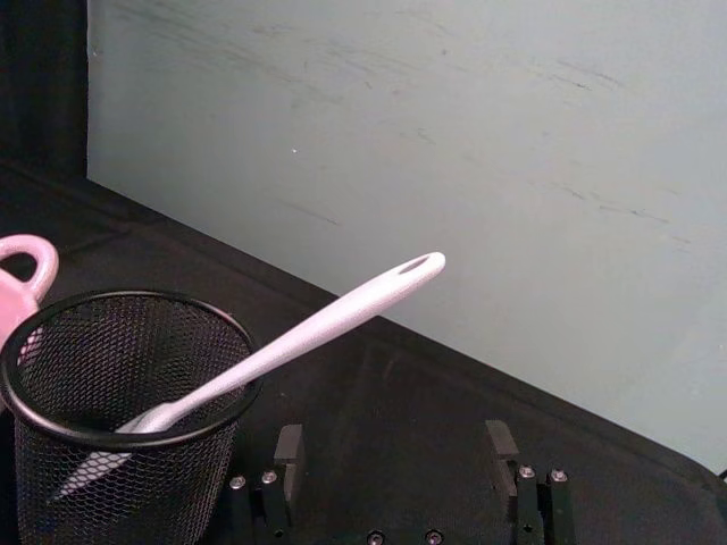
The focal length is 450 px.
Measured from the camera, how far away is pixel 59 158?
820mm

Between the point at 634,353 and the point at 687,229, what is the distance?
0.202m

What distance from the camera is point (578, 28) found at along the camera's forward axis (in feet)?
1.846

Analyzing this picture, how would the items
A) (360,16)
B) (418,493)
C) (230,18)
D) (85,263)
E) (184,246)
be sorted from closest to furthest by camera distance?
(418,493) < (85,263) < (184,246) < (360,16) < (230,18)

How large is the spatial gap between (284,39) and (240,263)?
0.423 meters

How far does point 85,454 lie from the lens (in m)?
0.138

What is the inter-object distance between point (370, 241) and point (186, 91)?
1.333 ft

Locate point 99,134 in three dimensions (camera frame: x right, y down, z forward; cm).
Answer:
(-50.3, -26.5, 84.7)

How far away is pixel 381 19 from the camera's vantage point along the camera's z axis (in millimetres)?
629

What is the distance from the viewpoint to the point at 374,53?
2.126ft

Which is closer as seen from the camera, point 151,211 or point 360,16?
point 151,211

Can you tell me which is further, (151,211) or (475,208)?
(475,208)

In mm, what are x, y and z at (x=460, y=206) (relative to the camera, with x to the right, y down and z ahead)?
(150, -103, 687)

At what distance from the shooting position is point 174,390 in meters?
0.227

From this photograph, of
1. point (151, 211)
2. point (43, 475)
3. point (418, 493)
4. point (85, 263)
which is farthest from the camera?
point (151, 211)

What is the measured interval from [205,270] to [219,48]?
18.86 inches

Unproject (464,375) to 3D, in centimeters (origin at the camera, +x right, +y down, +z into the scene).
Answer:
(8.9, 9.0, 39.4)

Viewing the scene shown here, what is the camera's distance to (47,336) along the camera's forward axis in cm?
17.3

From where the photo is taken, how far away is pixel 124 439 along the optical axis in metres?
0.133

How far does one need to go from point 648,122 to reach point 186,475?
2.159 ft

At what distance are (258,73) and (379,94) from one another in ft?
0.671

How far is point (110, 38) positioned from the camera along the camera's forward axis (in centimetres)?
77.0
